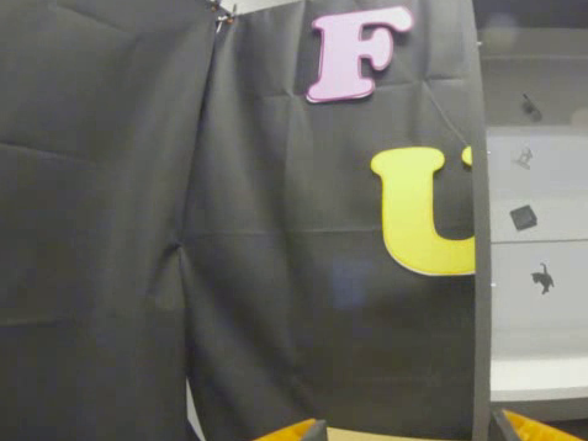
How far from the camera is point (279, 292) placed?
1.00 m

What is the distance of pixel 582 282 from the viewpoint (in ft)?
1.74

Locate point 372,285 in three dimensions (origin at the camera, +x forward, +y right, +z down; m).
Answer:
(0.894, 0.180, 0.172)

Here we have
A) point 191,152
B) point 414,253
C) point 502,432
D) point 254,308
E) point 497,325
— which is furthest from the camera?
point 191,152

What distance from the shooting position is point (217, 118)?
3.738 ft

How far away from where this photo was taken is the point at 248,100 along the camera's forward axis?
112.4 cm

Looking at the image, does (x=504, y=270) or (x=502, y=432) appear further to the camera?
(x=504, y=270)

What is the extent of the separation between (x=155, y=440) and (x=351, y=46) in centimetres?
133.6

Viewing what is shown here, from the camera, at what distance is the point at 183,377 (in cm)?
99.5

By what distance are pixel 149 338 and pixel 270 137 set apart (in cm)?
68.4

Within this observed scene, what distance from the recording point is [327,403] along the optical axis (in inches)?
36.52

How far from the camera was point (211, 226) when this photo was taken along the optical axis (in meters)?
1.08

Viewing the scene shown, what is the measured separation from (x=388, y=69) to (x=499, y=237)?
24.69 inches

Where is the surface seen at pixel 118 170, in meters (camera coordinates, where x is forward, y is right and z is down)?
(0.952, -0.464, -0.142)

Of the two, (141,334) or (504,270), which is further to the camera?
(141,334)

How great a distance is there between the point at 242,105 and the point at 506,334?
97.1 centimetres

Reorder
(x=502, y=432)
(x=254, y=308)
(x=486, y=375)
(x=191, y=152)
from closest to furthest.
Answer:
(x=502, y=432)
(x=486, y=375)
(x=254, y=308)
(x=191, y=152)

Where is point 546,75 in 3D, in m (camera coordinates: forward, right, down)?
(0.587, 0.457, -0.324)

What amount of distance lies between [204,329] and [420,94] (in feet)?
3.02

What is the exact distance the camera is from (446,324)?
31.70 inches

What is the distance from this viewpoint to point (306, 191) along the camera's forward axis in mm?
1000

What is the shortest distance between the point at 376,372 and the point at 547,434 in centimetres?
84.7

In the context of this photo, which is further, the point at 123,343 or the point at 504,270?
the point at 123,343
